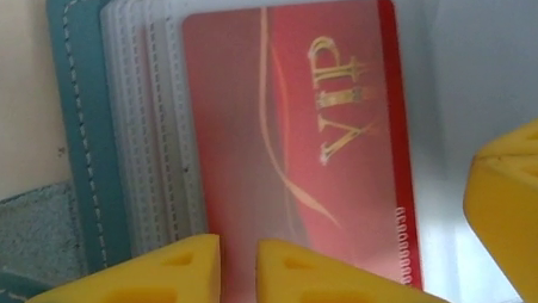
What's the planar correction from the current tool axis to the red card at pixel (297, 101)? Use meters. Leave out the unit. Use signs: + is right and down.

0.013, -0.022

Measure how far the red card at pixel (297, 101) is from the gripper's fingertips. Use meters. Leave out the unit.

0.036

